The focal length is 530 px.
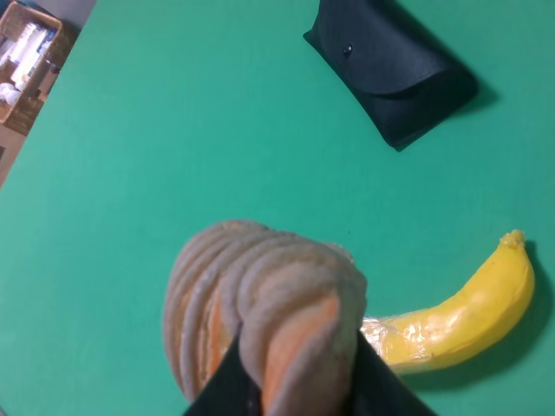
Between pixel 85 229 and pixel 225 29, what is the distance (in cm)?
27.5

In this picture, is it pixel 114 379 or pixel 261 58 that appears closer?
pixel 114 379

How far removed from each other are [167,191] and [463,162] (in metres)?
0.30

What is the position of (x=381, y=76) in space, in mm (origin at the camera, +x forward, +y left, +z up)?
(401, -78, 101)

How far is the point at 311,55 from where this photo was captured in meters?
0.50

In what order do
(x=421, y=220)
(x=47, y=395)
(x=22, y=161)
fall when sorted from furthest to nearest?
(x=22, y=161), (x=47, y=395), (x=421, y=220)

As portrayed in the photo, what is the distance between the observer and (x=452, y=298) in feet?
1.05

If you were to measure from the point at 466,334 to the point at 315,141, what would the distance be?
21.8cm

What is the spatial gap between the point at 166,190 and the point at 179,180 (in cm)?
1.7

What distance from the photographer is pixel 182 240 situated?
0.51 meters

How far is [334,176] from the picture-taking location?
1.427 feet

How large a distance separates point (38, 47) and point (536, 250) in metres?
1.69

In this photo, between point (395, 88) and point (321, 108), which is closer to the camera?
point (395, 88)

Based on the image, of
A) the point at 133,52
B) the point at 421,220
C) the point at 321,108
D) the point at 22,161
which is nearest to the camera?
the point at 421,220

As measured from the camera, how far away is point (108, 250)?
1.850ft

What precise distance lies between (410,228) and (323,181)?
91mm

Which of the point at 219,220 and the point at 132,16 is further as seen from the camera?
the point at 132,16

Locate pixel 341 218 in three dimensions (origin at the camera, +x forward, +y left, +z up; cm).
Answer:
(41.5, -4.9, -0.7)

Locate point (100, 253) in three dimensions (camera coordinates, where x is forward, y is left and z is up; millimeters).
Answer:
(571, 192, -47)

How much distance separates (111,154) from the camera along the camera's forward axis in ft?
2.07

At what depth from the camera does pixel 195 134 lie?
0.56 metres

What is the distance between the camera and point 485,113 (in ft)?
1.26

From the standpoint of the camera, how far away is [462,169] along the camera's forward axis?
0.38 m
